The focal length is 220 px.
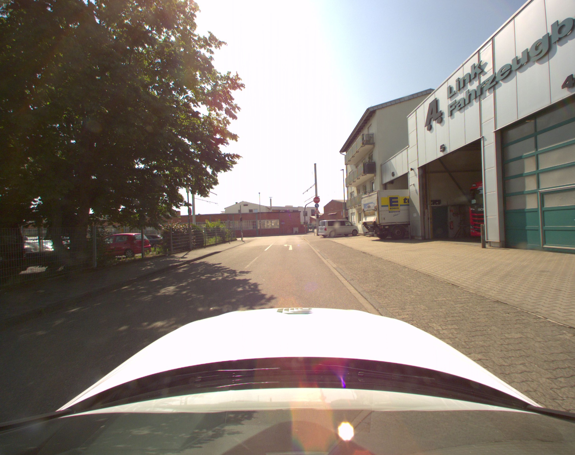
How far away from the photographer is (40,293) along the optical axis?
208 inches

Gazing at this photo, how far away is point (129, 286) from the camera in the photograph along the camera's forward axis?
6.29 m

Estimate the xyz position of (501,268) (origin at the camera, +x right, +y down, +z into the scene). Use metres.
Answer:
(5.48, 1.09, 5.60)

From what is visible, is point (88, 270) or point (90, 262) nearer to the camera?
point (88, 270)

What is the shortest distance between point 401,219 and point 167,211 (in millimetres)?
15833

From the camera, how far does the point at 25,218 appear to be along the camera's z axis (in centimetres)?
708

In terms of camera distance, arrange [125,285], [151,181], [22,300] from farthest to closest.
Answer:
1. [151,181]
2. [125,285]
3. [22,300]

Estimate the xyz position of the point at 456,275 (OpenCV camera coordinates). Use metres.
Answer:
(4.09, 1.21, 5.33)

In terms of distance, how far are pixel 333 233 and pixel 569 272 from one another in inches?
760

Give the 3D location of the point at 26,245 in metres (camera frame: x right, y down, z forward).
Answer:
(-7.21, 0.53, 5.85)

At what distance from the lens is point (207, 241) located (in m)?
20.5

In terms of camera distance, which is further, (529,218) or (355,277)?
(529,218)

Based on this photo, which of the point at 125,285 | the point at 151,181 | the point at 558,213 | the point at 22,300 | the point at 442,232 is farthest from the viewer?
the point at 442,232

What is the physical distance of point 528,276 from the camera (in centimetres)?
483

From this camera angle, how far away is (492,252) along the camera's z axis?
7.80 m

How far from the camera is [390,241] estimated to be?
14330 mm

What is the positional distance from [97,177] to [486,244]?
16.3 metres

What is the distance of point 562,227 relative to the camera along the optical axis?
22.8ft

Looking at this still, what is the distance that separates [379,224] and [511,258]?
9005 millimetres

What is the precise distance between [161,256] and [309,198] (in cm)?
2500

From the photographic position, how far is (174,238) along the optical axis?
589 inches

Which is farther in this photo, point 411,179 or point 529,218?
point 411,179

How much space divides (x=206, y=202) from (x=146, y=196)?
23.5m
